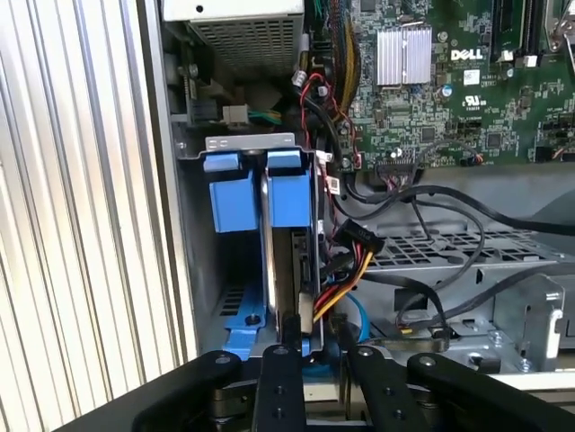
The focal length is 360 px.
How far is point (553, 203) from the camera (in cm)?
27.4
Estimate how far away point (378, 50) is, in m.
0.287
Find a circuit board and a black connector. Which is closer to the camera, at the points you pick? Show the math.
Circuit board: at (509, 110), depth ≈ 30.6 cm
Black connector: at (350, 233), depth ≈ 18.5 cm
Compare the depths: 18.5 < 30.6
Closer to the camera: black connector
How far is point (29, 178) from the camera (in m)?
0.329
